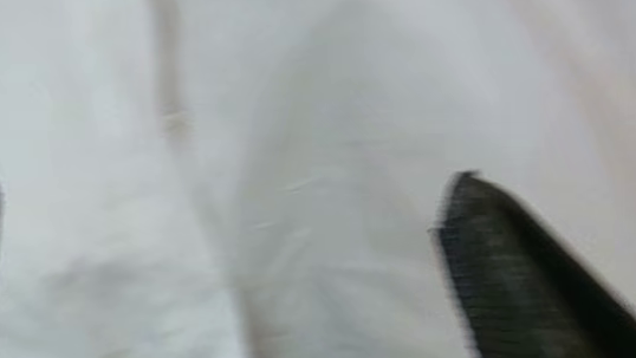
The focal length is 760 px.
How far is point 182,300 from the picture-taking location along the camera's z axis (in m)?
0.38

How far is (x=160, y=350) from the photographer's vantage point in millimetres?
391

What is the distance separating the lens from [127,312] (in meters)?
0.38

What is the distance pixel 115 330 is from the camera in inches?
15.21

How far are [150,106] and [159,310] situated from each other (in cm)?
10.5

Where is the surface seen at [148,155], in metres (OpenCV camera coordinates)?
(-0.086, -0.012, 0.375)

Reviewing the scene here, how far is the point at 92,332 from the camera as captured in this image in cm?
38.6

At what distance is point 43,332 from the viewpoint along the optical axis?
0.38 metres

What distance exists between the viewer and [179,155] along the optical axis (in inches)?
14.67

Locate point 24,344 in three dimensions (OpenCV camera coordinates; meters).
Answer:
(-0.158, 0.089, 0.385)

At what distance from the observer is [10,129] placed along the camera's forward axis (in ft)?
1.24

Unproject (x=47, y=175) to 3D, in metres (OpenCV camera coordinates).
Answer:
(-0.139, -0.003, 0.375)

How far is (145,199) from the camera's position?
1.236 ft
